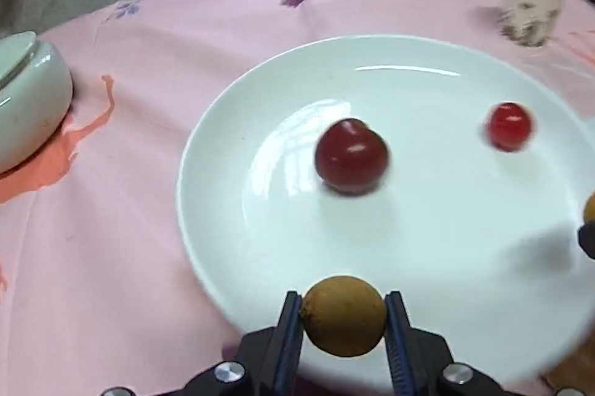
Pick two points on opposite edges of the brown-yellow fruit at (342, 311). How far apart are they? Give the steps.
True size ~ 2.5 cm
Endpoints: (333, 277), (355, 357)
Size in the image = sqrt((355 - 333)**2 + (357 - 277)**2) = 83 px
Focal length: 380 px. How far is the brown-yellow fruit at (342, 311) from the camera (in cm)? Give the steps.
Depth = focal length * true size / size in the image = 380 * 2.5 / 83 = 11.4 cm
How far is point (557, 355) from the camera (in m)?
0.13
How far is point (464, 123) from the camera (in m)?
0.25
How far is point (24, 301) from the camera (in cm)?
16.9
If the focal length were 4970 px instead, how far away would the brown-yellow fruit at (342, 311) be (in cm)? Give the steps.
Depth = focal length * true size / size in the image = 4970 * 2.5 / 83 = 149.7 cm
